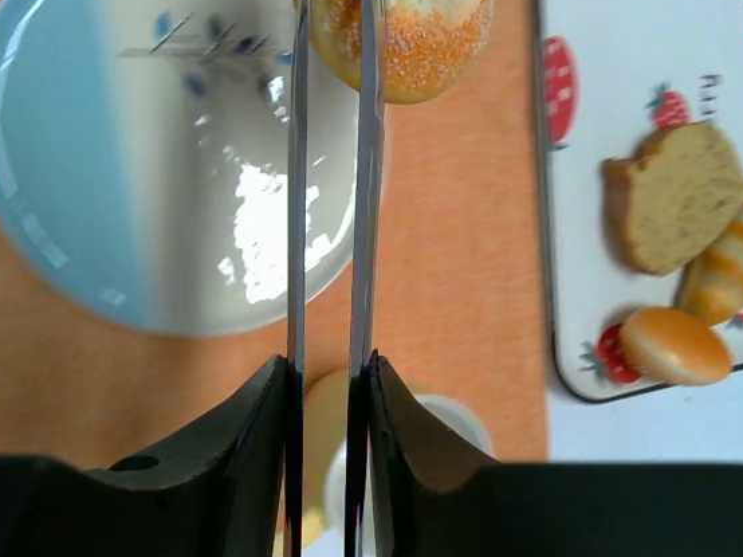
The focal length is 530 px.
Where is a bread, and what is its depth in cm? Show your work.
Location: (675, 195)
Opposite edges: (644, 142), (705, 247)
Size in the image = √((705 − 644)² + (247 − 142)²) = 121 px
True size ≈ 8.8 cm
Depth = focal length × true size / size in the image = 530 × 8.8 / 121 = 38.5 cm
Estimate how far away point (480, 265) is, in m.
0.340
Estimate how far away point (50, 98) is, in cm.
25.5
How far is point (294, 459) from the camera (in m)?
0.131
